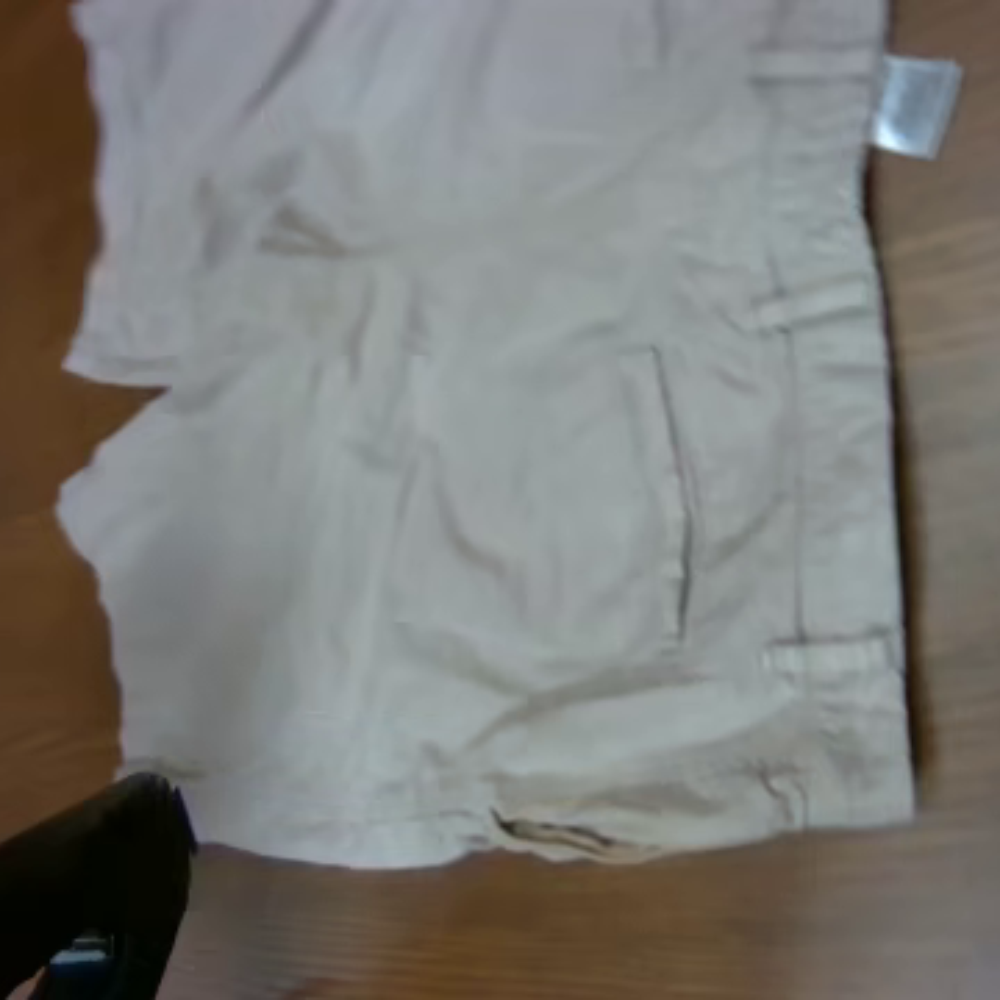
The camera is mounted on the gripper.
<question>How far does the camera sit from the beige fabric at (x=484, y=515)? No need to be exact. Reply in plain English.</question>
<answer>The beige fabric appears at a camera distance of 18 inches.</answer>
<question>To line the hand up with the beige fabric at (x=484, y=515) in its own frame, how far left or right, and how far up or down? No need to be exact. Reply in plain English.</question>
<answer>To line the gripper up with the beige fabric at (x=484, y=515) in its own frame, it should move 3 inches to the left and 5 inches down.</answer>
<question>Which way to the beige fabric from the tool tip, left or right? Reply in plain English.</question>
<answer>The beige fabric lies to the gripper's left.</answer>
